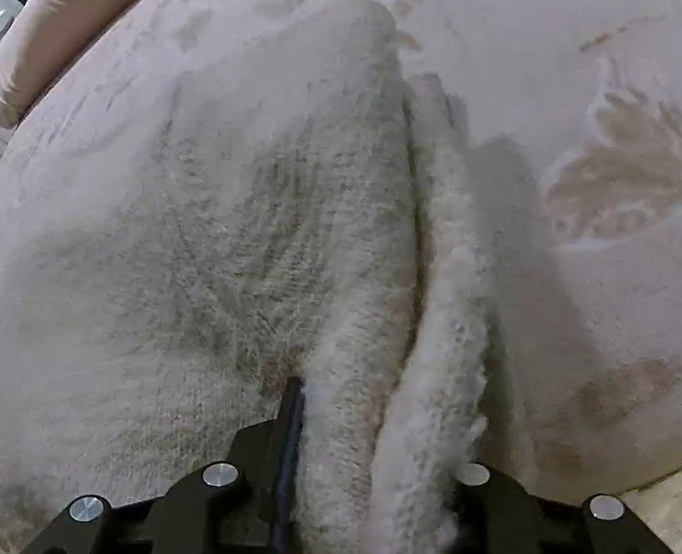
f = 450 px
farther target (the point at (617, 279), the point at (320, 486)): The point at (617, 279)
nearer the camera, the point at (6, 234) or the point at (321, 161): The point at (321, 161)
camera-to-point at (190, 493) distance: 7.2 cm
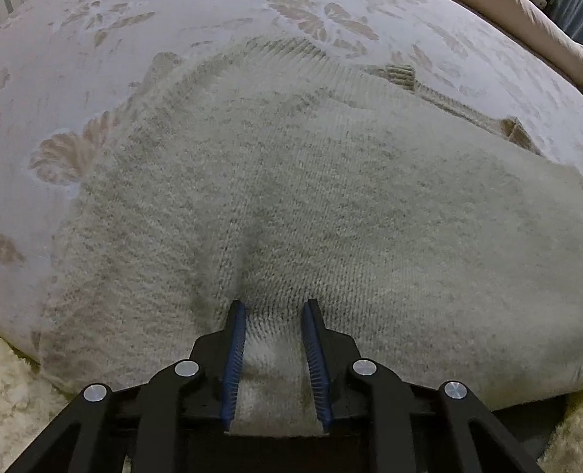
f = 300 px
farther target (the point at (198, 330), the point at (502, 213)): The point at (502, 213)
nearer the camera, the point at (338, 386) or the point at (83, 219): The point at (338, 386)
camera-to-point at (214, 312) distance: 11.1 cm
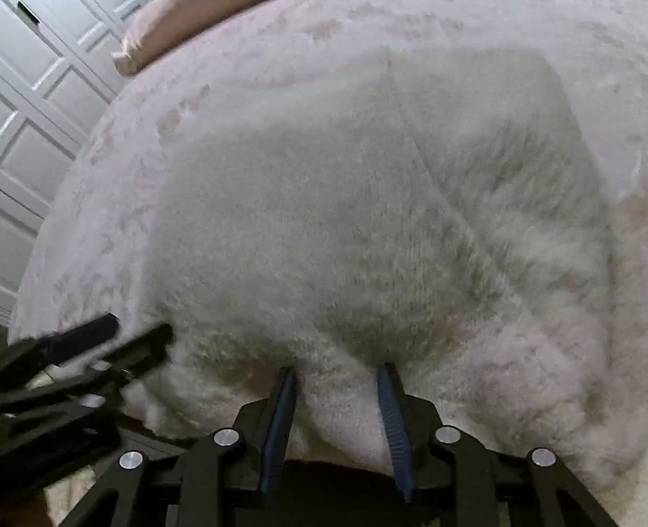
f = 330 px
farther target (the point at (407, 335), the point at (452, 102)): The point at (452, 102)
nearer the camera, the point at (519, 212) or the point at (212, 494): The point at (212, 494)
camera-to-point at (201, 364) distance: 13.8 cm
